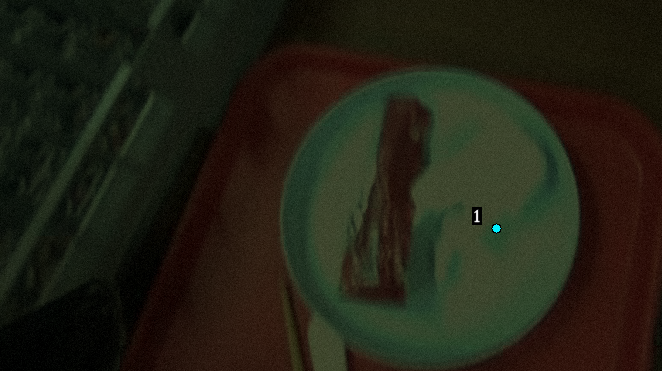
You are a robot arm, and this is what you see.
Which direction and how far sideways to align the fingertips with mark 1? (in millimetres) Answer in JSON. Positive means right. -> {"right_mm": 65}
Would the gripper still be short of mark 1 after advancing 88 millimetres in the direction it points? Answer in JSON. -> {"value": true}
